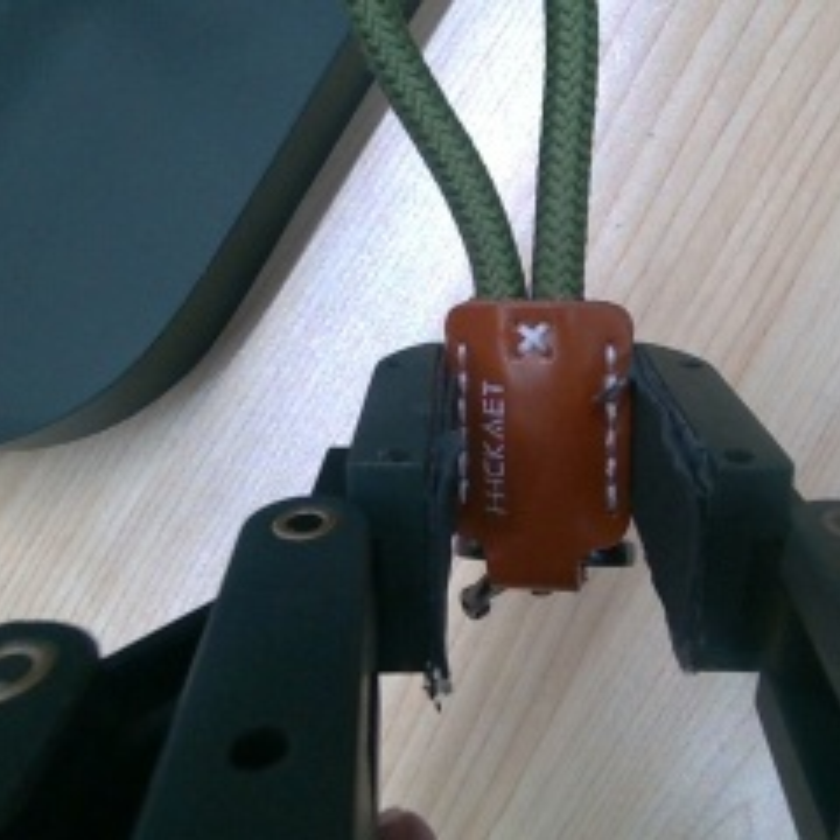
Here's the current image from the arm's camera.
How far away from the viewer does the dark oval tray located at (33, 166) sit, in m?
Close to 0.213 meters.
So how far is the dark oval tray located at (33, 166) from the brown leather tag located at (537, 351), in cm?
About 19.0 centimeters.
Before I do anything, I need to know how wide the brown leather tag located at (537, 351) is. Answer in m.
The brown leather tag located at (537, 351): about 0.021 meters.
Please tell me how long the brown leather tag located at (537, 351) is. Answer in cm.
Estimated 3.7 centimeters.
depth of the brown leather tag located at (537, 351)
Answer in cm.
That's 9.5 centimeters.
